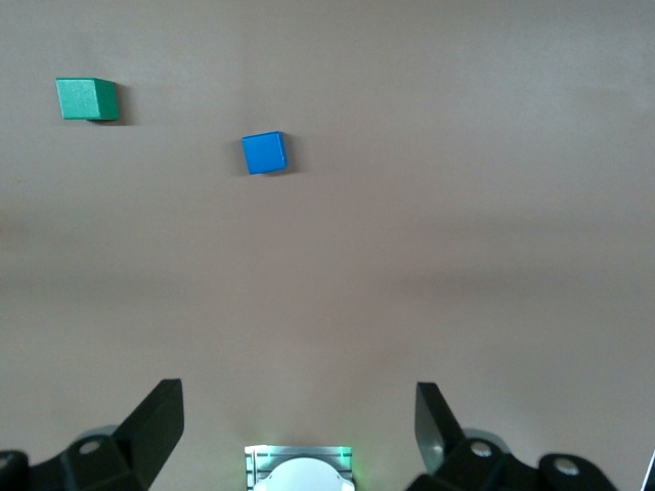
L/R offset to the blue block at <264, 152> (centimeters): 7 to the left
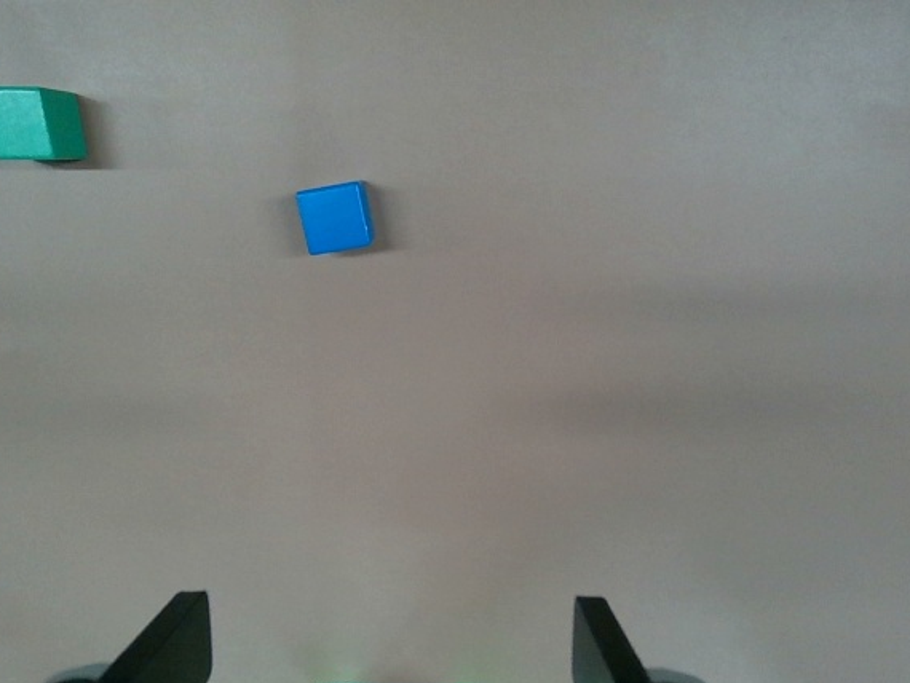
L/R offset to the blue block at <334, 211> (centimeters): 7 to the left
